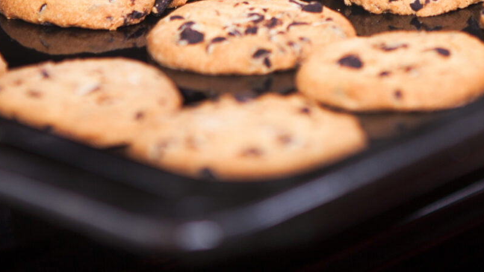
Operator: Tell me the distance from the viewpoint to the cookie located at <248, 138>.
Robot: ~582 mm
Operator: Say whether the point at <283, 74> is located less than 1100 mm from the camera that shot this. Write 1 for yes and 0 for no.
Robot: 1
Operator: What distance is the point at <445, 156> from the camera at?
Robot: ~556 mm
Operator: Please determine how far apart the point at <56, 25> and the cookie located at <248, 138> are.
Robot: ~158 mm
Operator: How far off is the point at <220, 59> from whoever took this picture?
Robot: ~667 mm
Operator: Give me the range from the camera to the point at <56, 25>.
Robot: ~712 mm
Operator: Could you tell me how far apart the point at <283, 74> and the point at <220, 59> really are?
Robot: ~24 mm
